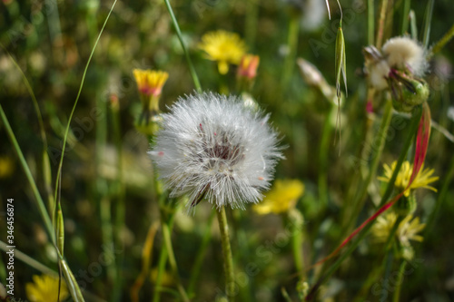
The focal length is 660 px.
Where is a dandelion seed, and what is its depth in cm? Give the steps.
Location: (217, 152)
Opposite edges: (158, 132), (273, 169)
Apparent size = sqrt((273 - 158)^2 + (169 - 132)^2) = 121 px
Actual size: about 3.2 cm
Depth = focal length * actual size / apparent size = 660 * 3.2 / 121 = 17.5 cm
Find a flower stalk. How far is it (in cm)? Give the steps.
Location: (226, 252)
Opposite edges: (222, 206), (231, 300)
Apparent size = sqrt((231 - 222)^2 + (300 - 206)^2) = 94 px
Actual size: about 2.6 cm
Depth = focal length * actual size / apparent size = 660 * 2.6 / 94 = 18.3 cm
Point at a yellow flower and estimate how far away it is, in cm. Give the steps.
Location: (407, 176)
Opposite edges: (379, 177), (437, 180)
Apparent size = sqrt((437 - 379)^2 + (180 - 177)^2) = 58 px
Actual size: about 1.7 cm
Depth = focal length * actual size / apparent size = 660 * 1.7 / 58 = 19.3 cm
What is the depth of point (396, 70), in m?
0.19
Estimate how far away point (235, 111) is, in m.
0.18
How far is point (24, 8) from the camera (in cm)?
27.2
